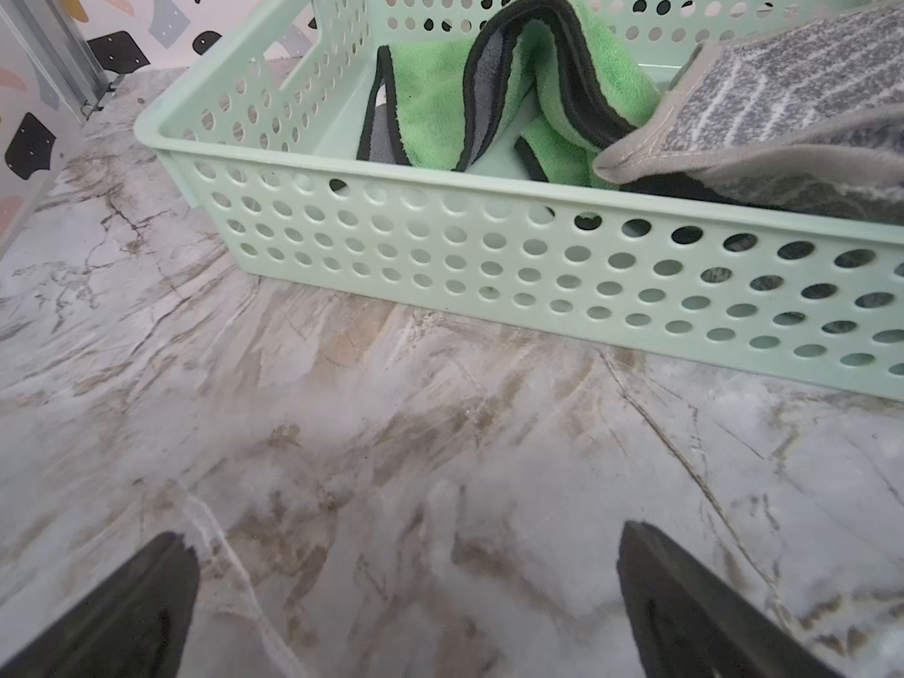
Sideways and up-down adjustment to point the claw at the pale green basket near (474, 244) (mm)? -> Right 25mm, up 30mm
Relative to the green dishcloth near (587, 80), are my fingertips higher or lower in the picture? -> Lower
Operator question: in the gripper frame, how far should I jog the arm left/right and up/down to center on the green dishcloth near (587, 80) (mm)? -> Right 83mm, up 80mm
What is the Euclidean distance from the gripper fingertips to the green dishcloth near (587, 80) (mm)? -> ~198mm
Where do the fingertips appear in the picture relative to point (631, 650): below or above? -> Above
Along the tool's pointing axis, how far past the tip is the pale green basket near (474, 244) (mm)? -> ~94mm
